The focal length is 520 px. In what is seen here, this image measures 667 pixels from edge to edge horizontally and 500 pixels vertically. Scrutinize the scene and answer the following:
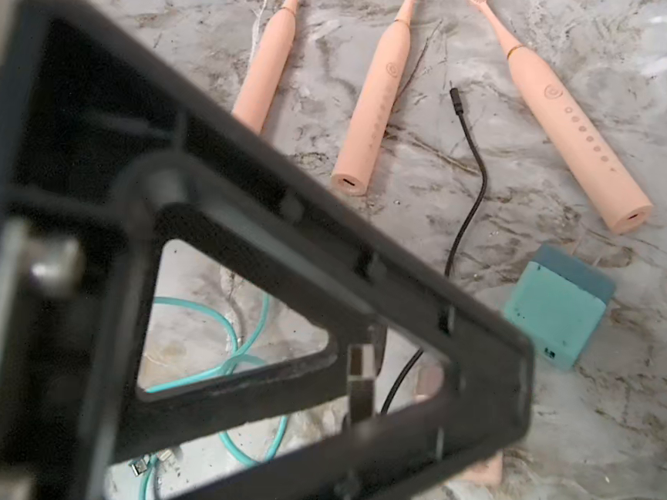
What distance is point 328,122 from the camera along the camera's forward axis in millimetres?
372

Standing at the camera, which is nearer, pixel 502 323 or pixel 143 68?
pixel 143 68

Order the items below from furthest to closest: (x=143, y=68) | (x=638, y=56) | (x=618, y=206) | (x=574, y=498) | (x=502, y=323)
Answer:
1. (x=638, y=56)
2. (x=618, y=206)
3. (x=574, y=498)
4. (x=502, y=323)
5. (x=143, y=68)

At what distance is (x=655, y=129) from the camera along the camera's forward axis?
0.302m

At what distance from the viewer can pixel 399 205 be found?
32.8 cm

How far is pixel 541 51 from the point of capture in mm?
350

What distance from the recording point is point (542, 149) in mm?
318

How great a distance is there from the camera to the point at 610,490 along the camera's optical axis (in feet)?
0.768

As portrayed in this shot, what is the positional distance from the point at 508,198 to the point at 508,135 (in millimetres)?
44

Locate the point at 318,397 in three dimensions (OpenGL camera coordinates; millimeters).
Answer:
(-3, -34, -132)

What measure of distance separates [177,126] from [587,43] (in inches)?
14.53

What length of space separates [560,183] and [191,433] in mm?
259

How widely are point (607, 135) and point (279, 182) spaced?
0.312m

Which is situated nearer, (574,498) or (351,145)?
(574,498)

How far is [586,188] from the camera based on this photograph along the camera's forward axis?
0.286 metres

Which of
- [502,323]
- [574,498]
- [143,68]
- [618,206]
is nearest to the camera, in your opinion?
[143,68]

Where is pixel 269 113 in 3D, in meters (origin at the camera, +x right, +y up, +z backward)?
(-0.047, 0.097, -0.393)

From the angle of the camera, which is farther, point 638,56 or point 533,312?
point 638,56

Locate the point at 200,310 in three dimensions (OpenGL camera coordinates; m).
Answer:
(-0.082, -0.034, -0.332)

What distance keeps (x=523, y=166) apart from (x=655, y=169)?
7.4 centimetres

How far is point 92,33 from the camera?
4.8cm

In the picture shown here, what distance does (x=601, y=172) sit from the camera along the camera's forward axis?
10.90 inches

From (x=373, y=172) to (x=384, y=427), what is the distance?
0.283 m
